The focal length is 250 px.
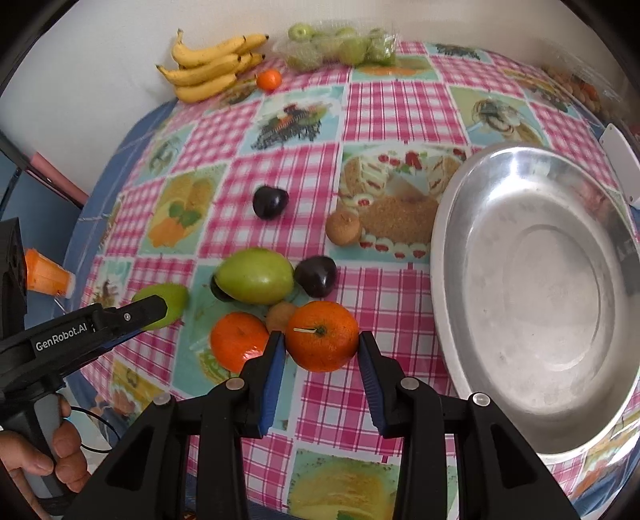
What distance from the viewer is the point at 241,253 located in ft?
0.478

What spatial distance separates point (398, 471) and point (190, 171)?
1.217 ft

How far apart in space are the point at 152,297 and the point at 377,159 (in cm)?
21.2

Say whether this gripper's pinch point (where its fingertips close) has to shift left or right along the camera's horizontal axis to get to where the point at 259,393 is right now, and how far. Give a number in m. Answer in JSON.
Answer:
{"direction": "left", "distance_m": 0.021}

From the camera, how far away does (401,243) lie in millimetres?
164

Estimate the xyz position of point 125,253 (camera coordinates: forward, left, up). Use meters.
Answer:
(0.260, 0.267, 0.029)

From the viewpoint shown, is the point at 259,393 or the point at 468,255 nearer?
the point at 259,393

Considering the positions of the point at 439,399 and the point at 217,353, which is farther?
the point at 217,353

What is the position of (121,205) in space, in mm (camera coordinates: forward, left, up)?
(314, 346, 122)

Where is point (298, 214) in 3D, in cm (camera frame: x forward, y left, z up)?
(19.6, 1.7, 4.9)

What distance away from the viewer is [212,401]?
66mm

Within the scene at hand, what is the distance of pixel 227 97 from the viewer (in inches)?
12.60

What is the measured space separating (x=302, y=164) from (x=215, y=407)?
20.8cm

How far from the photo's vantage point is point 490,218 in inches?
5.82

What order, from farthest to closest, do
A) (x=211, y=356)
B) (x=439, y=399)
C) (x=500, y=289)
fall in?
(x=211, y=356)
(x=500, y=289)
(x=439, y=399)

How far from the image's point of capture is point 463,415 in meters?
0.064

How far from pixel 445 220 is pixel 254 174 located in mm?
184

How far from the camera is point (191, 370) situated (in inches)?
6.89

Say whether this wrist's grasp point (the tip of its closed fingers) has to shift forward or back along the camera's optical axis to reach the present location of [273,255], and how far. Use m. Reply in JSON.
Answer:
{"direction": "forward", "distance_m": 0.021}

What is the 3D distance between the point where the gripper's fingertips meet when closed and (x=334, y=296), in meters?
0.044

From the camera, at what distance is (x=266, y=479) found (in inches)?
5.03

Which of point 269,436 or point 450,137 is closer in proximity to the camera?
point 269,436

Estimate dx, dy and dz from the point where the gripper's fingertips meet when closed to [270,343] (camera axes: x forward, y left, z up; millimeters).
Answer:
(-23, 23, 6)

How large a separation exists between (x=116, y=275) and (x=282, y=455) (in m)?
0.306

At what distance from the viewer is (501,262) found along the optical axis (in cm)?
13.8

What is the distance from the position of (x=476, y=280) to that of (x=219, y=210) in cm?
23.1

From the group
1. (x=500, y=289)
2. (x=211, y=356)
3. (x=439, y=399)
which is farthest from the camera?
(x=211, y=356)
